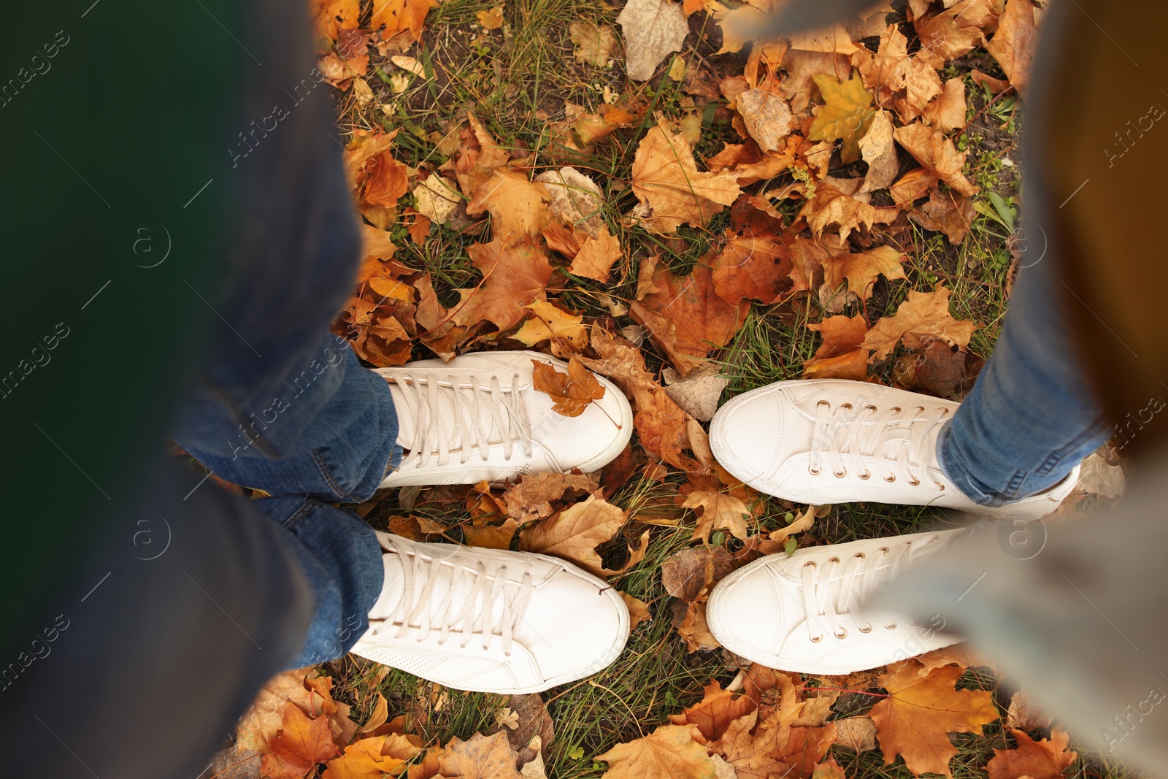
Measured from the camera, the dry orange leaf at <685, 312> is 23.9 inches away.
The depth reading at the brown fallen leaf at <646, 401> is 23.8 inches.
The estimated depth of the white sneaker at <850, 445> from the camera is 22.8 inches.
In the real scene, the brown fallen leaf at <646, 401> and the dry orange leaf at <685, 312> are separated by 2.9 inches, point to point.
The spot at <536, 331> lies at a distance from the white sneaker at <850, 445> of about 9.8 inches.
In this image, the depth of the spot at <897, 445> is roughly 22.4 inches.
